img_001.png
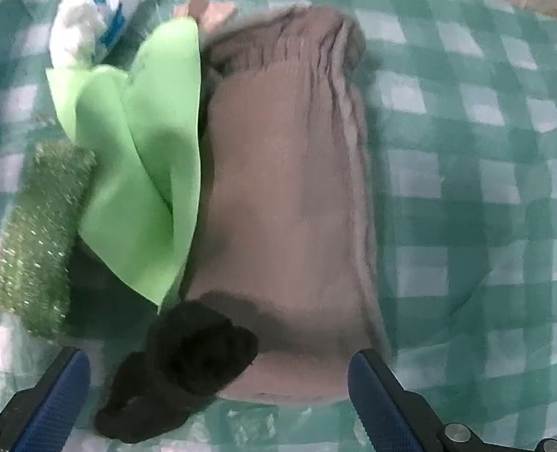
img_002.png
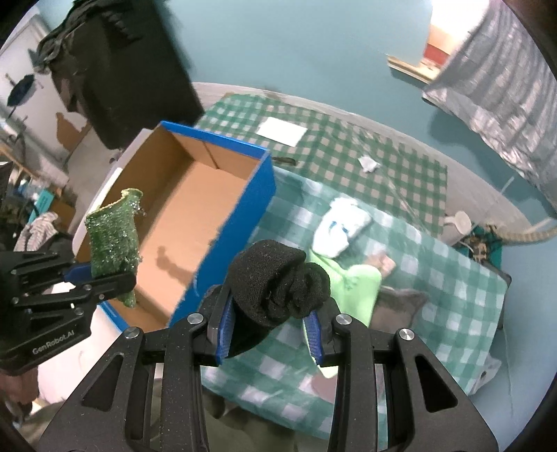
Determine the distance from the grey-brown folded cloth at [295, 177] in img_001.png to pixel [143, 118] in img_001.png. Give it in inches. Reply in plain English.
A string stretched from the grey-brown folded cloth at [295, 177] in img_001.png to pixel [143, 118] in img_001.png would measure 3.0 inches.
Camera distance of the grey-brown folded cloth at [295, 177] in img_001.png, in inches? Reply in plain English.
Measured from the camera, the grey-brown folded cloth at [295, 177] in img_001.png is 6.4 inches away.
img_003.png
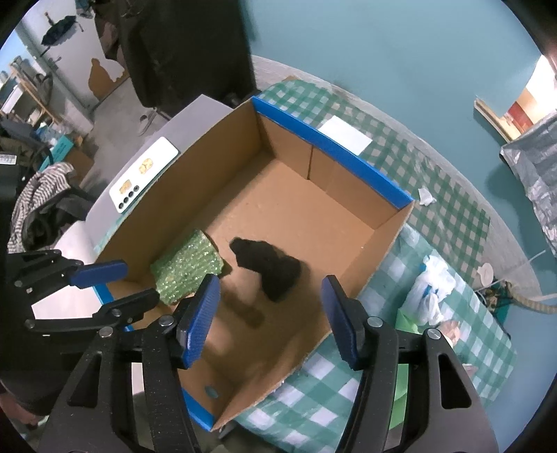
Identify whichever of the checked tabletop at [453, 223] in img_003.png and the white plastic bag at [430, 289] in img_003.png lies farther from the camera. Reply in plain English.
Between the checked tabletop at [453, 223] in img_003.png and the white plastic bag at [430, 289] in img_003.png, the more distant from the lens is the checked tabletop.
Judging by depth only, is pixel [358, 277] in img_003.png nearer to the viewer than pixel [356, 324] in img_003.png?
No
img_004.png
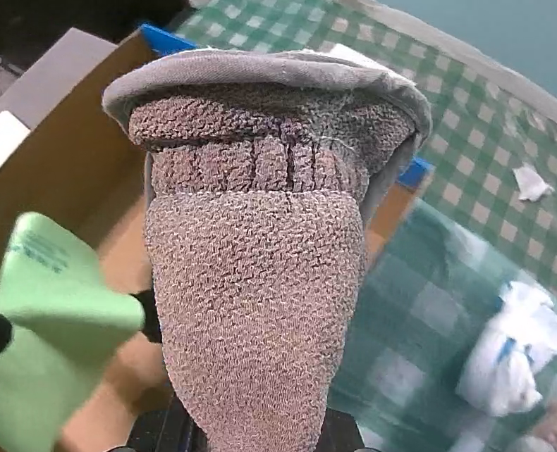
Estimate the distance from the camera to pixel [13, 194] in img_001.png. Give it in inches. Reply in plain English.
The depth at pixel [13, 194] in img_001.png is 8.1 inches.
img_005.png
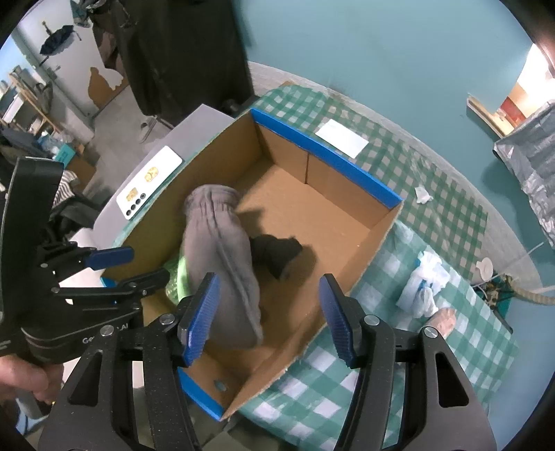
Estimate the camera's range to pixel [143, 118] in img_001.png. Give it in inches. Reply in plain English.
The photo places pixel [143, 118] in img_001.png at a depth of 6.6 inches.
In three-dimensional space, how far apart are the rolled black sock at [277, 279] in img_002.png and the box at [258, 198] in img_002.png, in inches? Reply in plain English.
From the rolled black sock at [277, 279] in img_002.png to the box at [258, 198] in img_002.png it is 8.6 inches.
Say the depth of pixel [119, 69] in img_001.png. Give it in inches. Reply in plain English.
The range from the camera to pixel [119, 69] in img_001.png is 8.9 inches.
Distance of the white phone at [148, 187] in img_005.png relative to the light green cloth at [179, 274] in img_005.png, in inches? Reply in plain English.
The estimated distance from the white phone at [148, 187] in img_005.png to the light green cloth at [179, 274] in img_005.png is 7.5 inches.
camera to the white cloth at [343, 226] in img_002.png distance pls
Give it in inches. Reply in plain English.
Looking through the camera, the white cloth at [343, 226] in img_002.png is about 11.6 inches away.
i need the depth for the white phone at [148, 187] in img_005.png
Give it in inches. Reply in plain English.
The white phone at [148, 187] in img_005.png appears at a camera distance of 14.3 inches.
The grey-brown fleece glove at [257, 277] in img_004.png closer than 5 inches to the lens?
Yes
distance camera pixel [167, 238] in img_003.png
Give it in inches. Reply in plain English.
Pixel [167, 238] in img_003.png has a depth from the camera of 11.4 inches.
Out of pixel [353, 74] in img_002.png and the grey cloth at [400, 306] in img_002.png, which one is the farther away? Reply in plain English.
Out of pixel [353, 74] in img_002.png and the grey cloth at [400, 306] in img_002.png, the one further from the camera is pixel [353, 74] in img_002.png.
